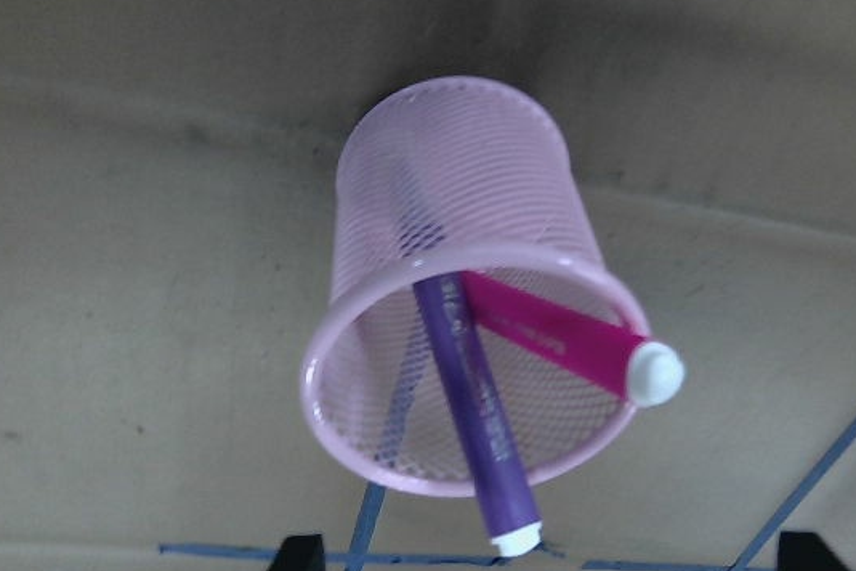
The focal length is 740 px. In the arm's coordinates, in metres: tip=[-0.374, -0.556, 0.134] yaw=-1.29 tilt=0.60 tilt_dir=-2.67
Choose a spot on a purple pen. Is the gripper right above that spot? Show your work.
Purple pen: at (512, 518)
Spot straight below the gripper: (512, 346)
Error right in the image ~ -0.006 m
Error up in the image ~ -0.023 m
Image right, in the arm's axes = (cos(yaw), sin(yaw)) = (cos(-1.29), sin(-1.29)) = (0.277, -0.961)
Image up, in the arm's axes = (-sin(yaw), cos(yaw)) = (0.961, 0.277)
Move = error right * image right + error up * image up = -0.006 * (0.277, -0.961) + (-0.023) * (0.961, 0.277) = (-0.024, -0.001) m
Target = tip + move = (-0.374, -0.556) + (-0.024, -0.001) = (-0.398, -0.557) m
Distance to move = sqrt((-0.024)**2 + (-0.001)**2) = 0.024 m
Lined up (within 0.02 m)? 0.024 >= 0.02, so no
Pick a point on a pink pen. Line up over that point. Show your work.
Pink pen: at (632, 366)
Spot straight below the gripper: (512, 346)
Error right in the image ~ 0.021 m
Error up in the image ~ 0.027 m, after correcting for the viewing angle (in raw pixels, the point is below the landing spot)
Image right, in the arm's axes = (cos(yaw), sin(yaw)) = (cos(-1.29), sin(-1.29)) = (0.277, -0.961)
Image up, in the arm's axes = (-sin(yaw), cos(yaw)) = (0.961, 0.277)
Move = error right * image right + error up * image up = 0.021 * (0.277, -0.961) + 0.027 * (0.961, 0.277) = (0.032, -0.013) m
Target = tip + move = (-0.374, -0.556) + (0.032, -0.013) = (-0.342, -0.569) m
Distance to move = sqrt(0.032**2 + (-0.013)**2) = 0.035 m
Lined up to begin with (within 0.02 m)? 0.035 >= 0.02, so no
